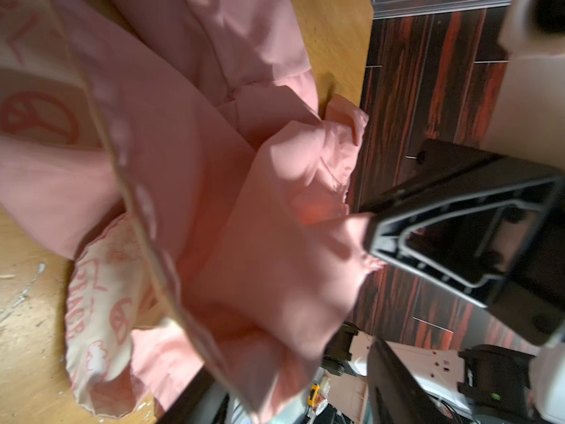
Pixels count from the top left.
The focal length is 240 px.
[request] how far is it point (24, 132) to point (394, 86)
(Unit: inches)
[reply] roughly 29.5 in
[request] What's the camera depth reading for point (221, 398)? (Unit: inches)
[reply] Somewhere near 2.6 in.
[request] camera distance: point (458, 37) less than point (297, 389)?
[reply] No
[request] Depth reading at point (504, 312)? (Unit: inches)
[reply] I'd say 4.0 in.
[request] i need the depth for point (24, 132)
(Unit: inches)
[reply] About 5.4 in.
